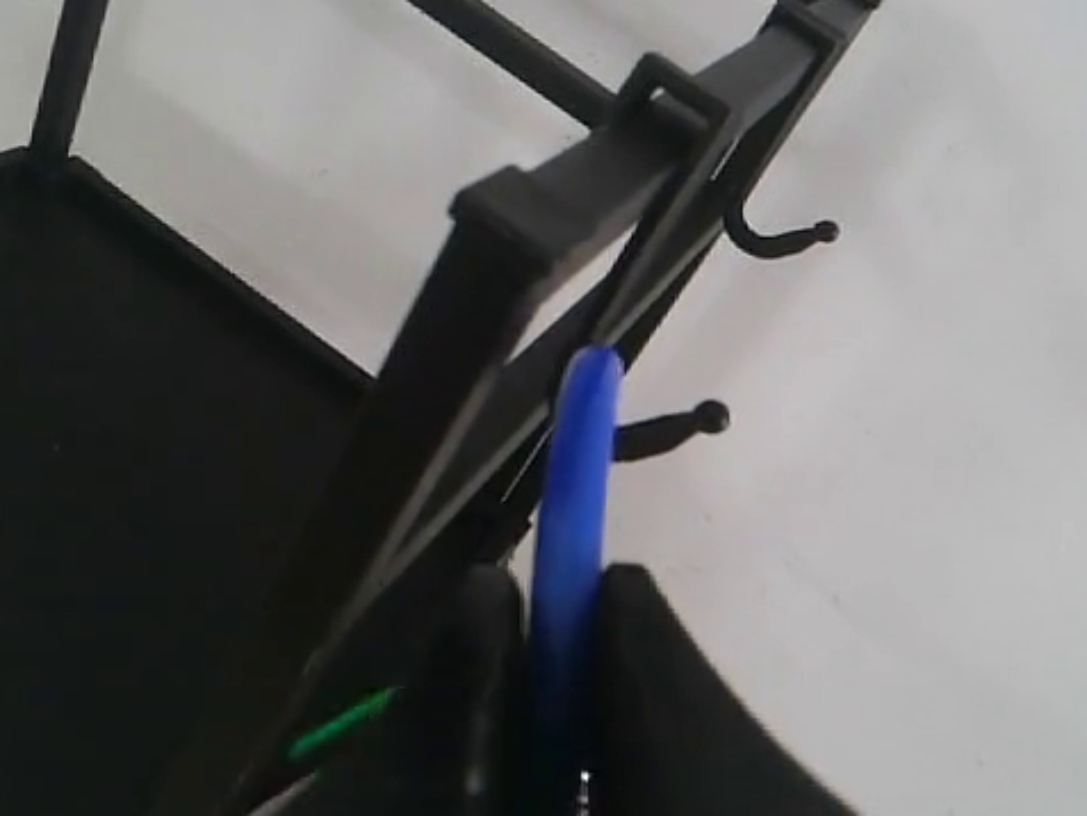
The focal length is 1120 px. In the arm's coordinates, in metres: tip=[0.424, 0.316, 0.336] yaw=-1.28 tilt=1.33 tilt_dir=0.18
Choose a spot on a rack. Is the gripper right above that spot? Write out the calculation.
Rack: at (137, 509)
Where the gripper would land: below the picture
Offset right in the picture ≈ -0.056 m
Offset up in the picture ≈ 0.165 m
Picture right, in the arm's axes = (cos(yaw), sin(yaw)) = (cos(-1.28), sin(-1.28)) = (0.287, -0.958)
Picture up, in the arm's axes = (-sin(yaw), cos(yaw)) = (0.958, 0.287)
Move = offset right · picture right + offset up · picture up = -0.056 · (0.287, -0.958) + 0.165 · (0.958, 0.287) = (0.142, 0.101) m
Goal = tip + move = (0.424, 0.316) + (0.142, 0.101) = (0.566, 0.417) m
Length of the move = √(0.142² + 0.101²) = 0.174 m
Lined up (within 0.02 m)? 0.174 ≥ 0.02, so no
